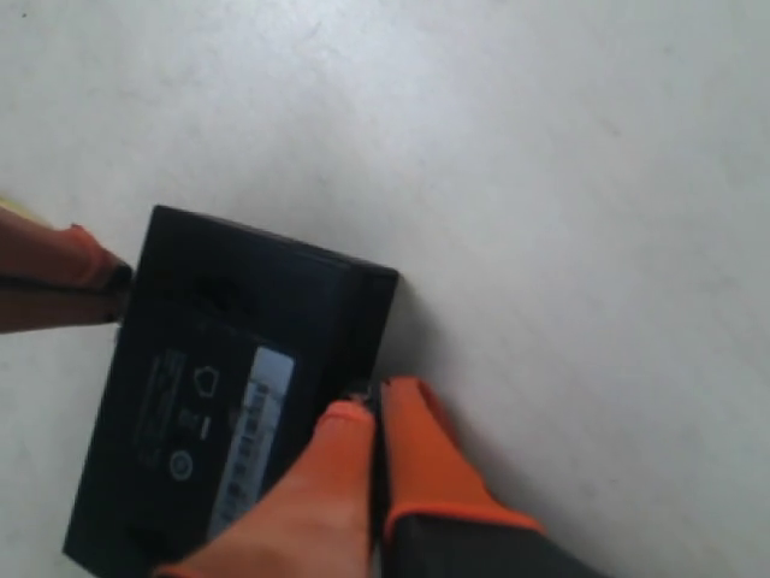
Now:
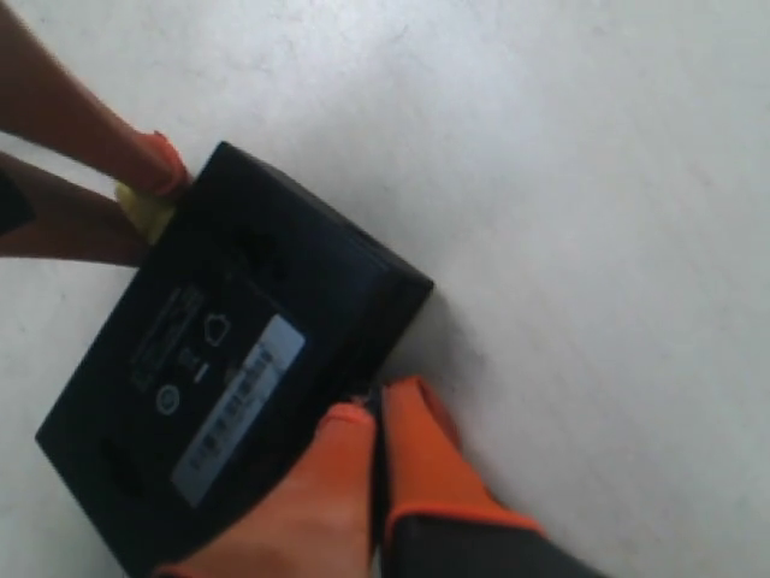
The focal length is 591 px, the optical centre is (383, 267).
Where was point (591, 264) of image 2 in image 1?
[519, 224]
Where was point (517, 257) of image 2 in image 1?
[452, 228]
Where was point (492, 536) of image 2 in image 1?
on the gripper
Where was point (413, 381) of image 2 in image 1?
on the gripper
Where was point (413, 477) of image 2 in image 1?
on the gripper
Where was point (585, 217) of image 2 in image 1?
[508, 180]
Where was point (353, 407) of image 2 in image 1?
on the gripper
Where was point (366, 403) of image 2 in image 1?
on the gripper
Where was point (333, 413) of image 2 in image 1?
on the gripper
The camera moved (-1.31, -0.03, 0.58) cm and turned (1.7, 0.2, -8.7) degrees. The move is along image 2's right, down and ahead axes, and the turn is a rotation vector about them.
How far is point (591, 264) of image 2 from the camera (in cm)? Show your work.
Same point in image 1: (519, 224)
Lens distortion: small
Corrected for the turn = (519, 224) rotated by (-1.7, -0.2, 8.7) degrees = (520, 262)
Parallax in x = 520 - 591 = -71 px
Pixels from centre = 520 - 383 = 137 px
Depth = (focal length * move right - pixels from centre * move ahead) / parallax = (591 * (-1.31) - 137 * 0.58) / (-71) = (-774.21 - 79.46) / (-71) = -853.67 / (-71) = 12.0 cm
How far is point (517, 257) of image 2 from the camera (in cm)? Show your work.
Same point in image 1: (452, 228)
Lens distortion: small
Corrected for the turn = (452, 228) rotated by (-1.7, -0.2, 8.7) degrees = (454, 256)
Parallax in x = 454 - 517 = -63 px
Pixels from centre = 454 - 383 = 71 px
Depth = (focal length * move right - pixels from centre * move ahead) / parallax = (591 * (-1.31) - 71 * 0.58) / (-63) = (-774.21 - 41.18) / (-63) = -815.39 / (-63) = 12.9 cm
